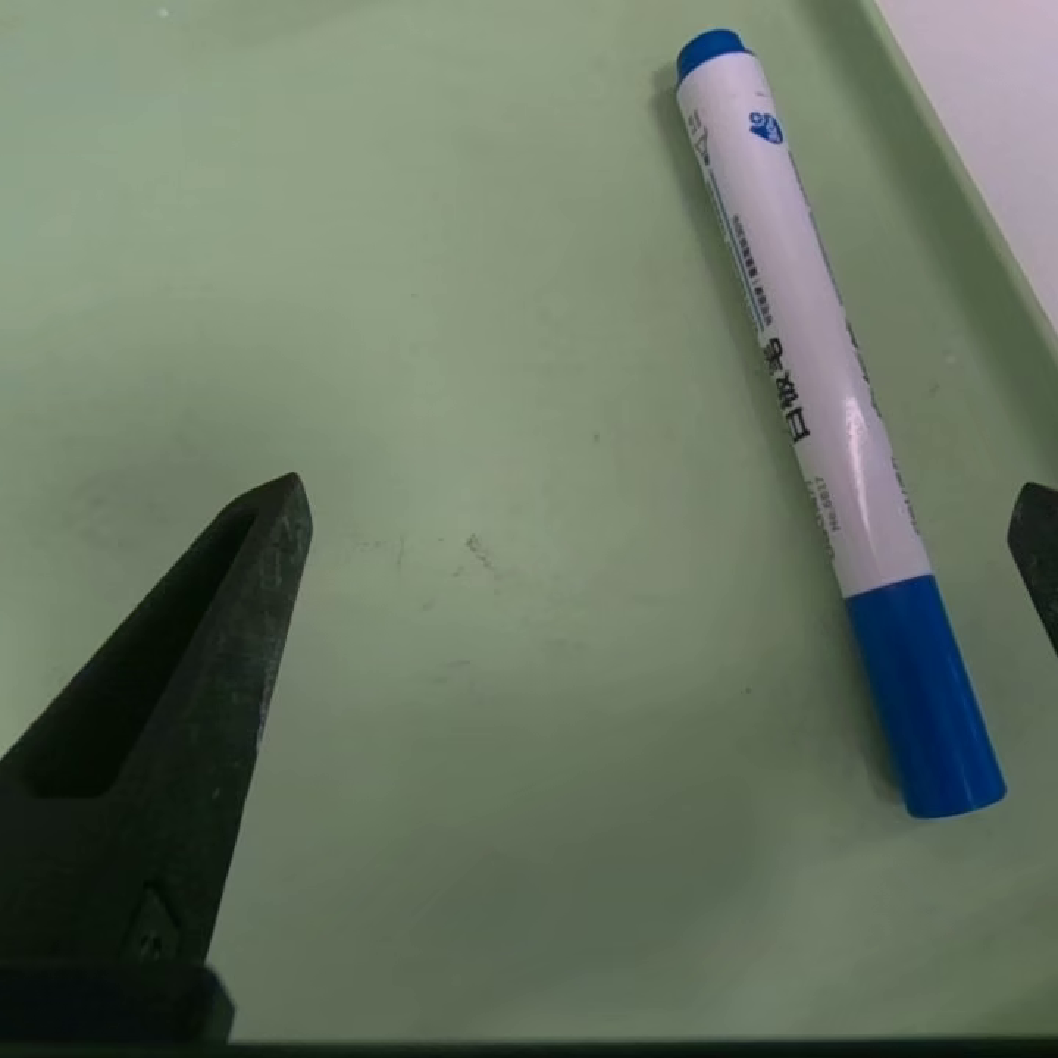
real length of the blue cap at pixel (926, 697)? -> 3.8 cm
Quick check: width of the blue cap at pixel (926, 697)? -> 1.6 cm
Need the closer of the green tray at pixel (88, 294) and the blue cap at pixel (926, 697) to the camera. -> the blue cap
